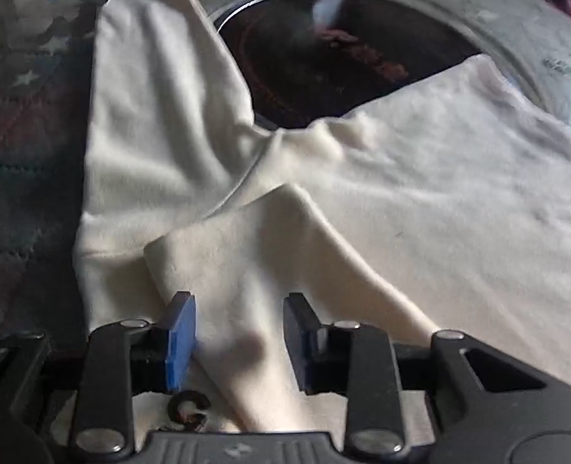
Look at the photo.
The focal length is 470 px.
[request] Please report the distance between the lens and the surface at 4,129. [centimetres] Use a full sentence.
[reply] The picture puts the surface at 4,129 at a depth of 23.6 cm.
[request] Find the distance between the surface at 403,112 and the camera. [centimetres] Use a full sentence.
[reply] The surface at 403,112 appears at a camera distance of 27.9 cm.
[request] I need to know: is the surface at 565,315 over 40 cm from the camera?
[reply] No
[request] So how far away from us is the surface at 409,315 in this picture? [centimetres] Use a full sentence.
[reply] The surface at 409,315 sits 17.8 cm from the camera.
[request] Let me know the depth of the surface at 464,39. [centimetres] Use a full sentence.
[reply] The distance from the camera to the surface at 464,39 is 36.6 cm.
